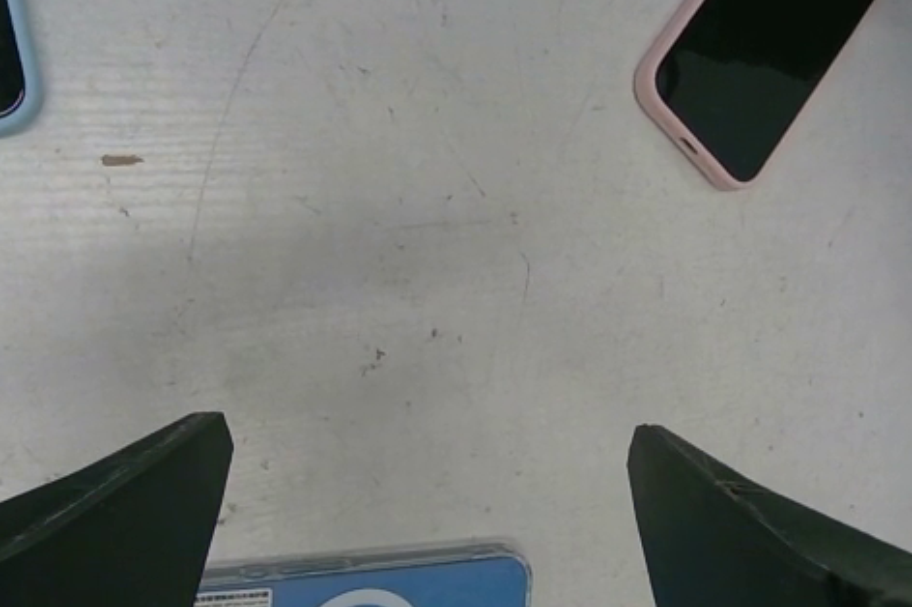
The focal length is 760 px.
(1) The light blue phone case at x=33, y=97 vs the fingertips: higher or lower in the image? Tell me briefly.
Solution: In the image, the light blue phone case at x=33, y=97 appears higher than the fingertips.
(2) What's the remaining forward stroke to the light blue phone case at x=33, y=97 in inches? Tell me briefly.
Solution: 4.9 inches along the approach axis.
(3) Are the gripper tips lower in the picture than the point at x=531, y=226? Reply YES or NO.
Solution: YES.
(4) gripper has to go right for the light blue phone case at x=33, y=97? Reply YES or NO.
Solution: NO
